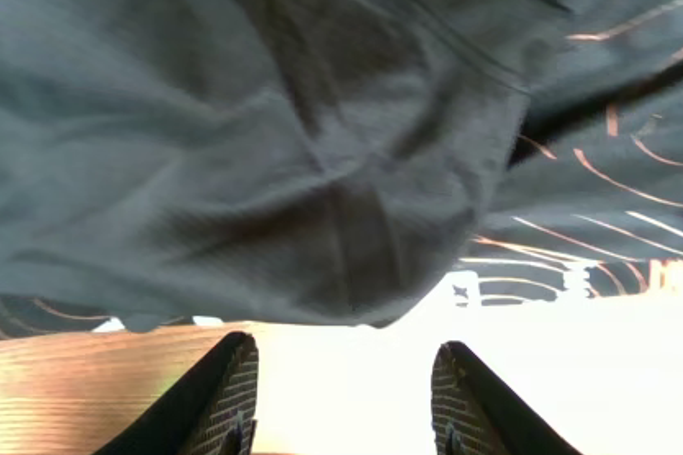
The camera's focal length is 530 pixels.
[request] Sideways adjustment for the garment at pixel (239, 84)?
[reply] left 29 millimetres
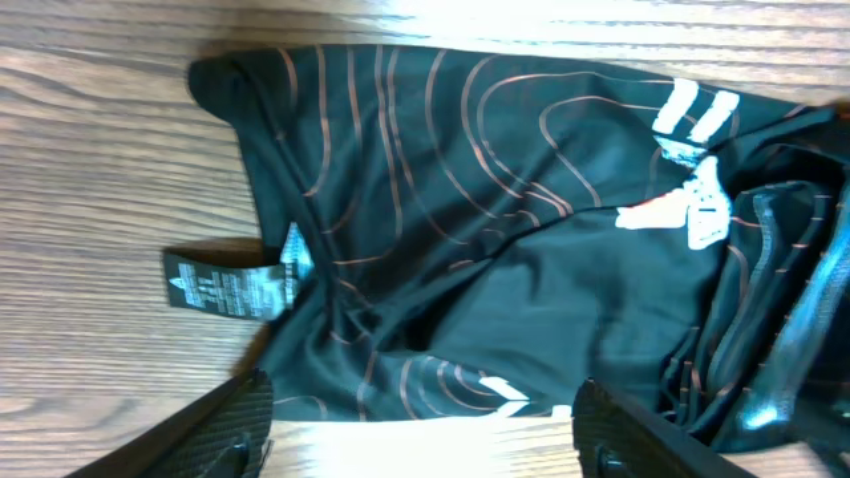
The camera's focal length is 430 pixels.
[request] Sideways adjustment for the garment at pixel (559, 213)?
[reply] right 55 millimetres
